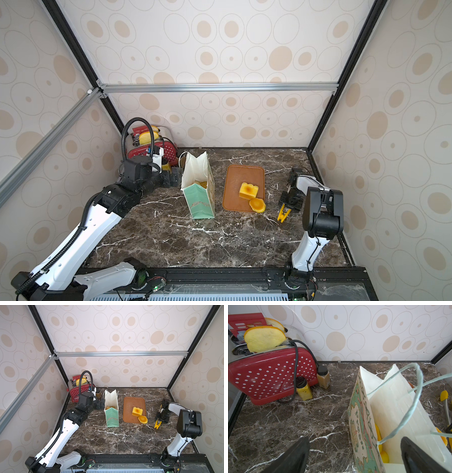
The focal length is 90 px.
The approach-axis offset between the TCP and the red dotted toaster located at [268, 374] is 0.226 m.
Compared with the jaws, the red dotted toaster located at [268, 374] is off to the left.
